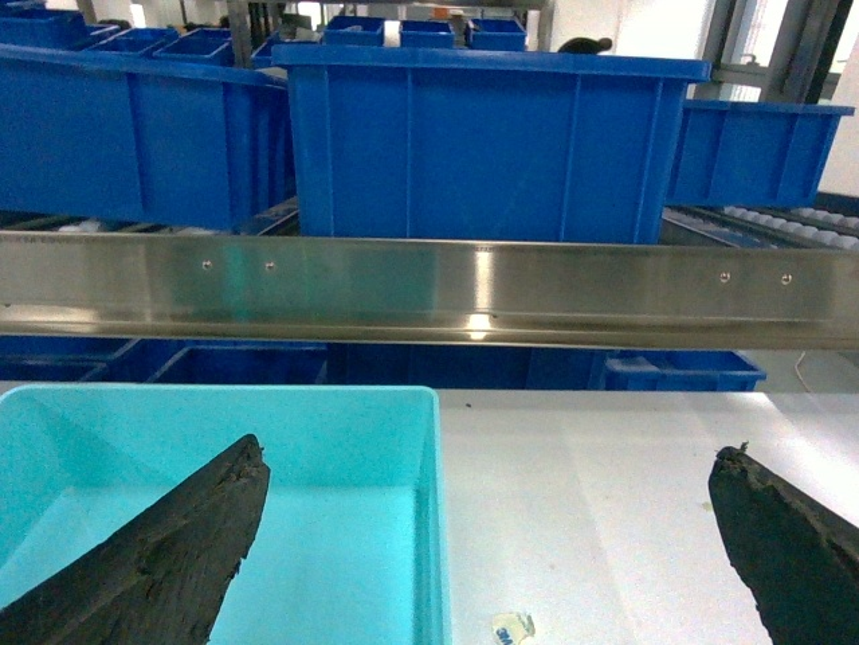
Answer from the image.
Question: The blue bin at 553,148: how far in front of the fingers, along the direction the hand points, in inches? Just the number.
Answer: 15.6

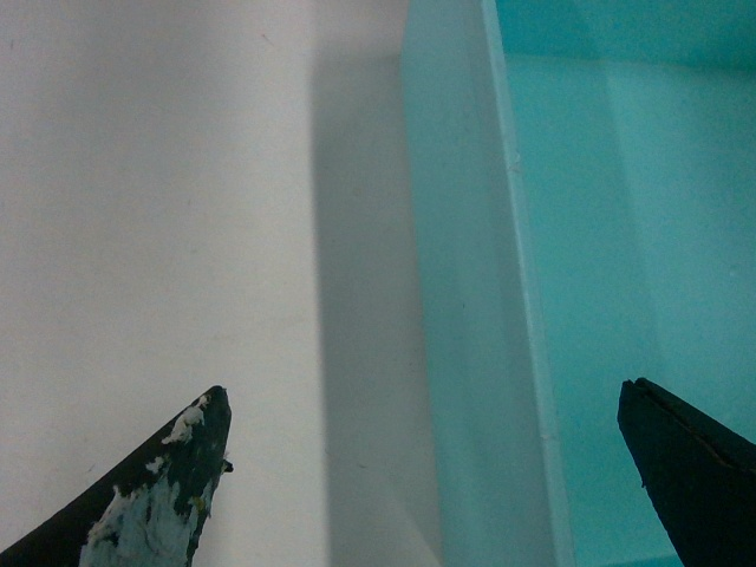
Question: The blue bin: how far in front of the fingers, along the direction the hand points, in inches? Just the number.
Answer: 5.8

